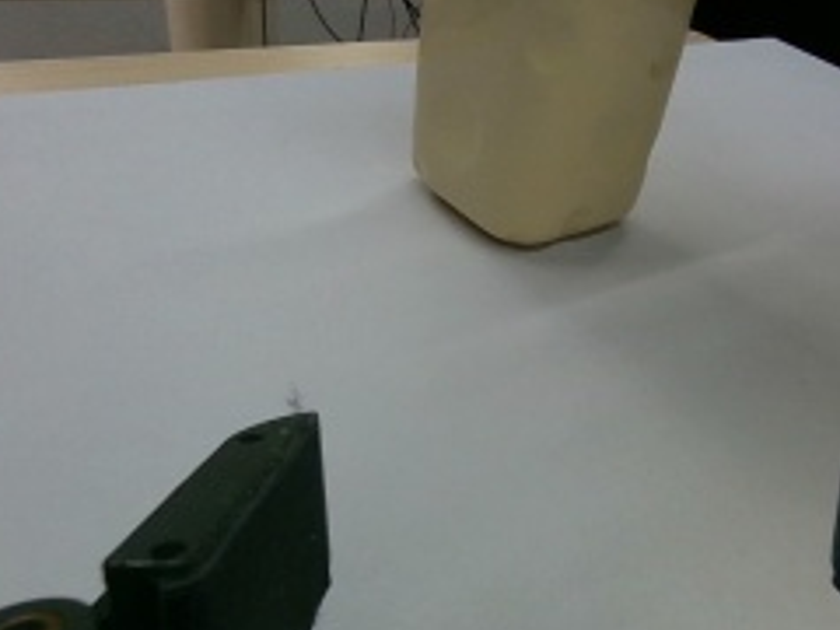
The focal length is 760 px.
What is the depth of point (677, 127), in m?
0.46
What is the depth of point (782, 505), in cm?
23.3
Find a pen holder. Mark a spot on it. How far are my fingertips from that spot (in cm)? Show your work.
Where the fingertips would meet: pixel (585, 456), depth ≈ 11.4 cm
Pen holder: pixel (551, 61), depth ≈ 25.7 cm
Ahead = object depth - fingertip depth = 25.7 - 11.4 = 14.3 cm
Right of the fingertips ≈ 0.1 cm
Down from the fingertips ≈ -12.5 cm
Distance = √(ahead² + right² + down²) = √(14.3² + 0.1² + (-12.5)²) = 19.0 cm
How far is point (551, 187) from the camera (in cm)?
29.4
